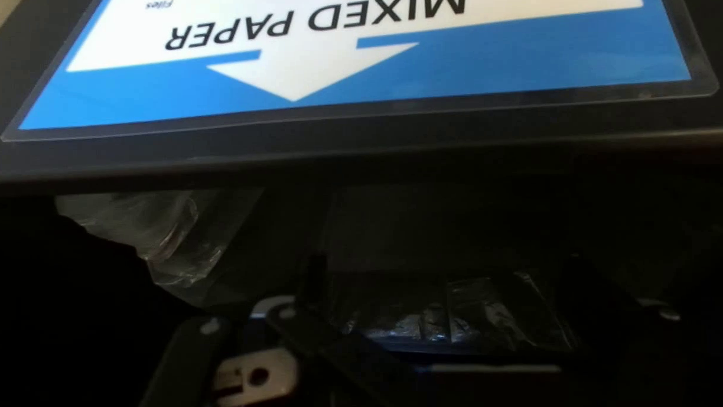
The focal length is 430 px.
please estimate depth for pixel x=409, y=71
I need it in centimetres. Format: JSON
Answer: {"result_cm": 17.6}
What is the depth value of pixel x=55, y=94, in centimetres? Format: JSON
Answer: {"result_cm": 22.2}
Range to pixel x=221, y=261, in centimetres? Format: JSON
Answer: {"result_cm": 36.6}
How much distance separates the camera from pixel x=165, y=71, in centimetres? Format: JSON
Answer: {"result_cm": 21.1}
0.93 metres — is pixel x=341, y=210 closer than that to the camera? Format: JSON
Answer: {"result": true}
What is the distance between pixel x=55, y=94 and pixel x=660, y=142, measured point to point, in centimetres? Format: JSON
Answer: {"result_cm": 26.9}
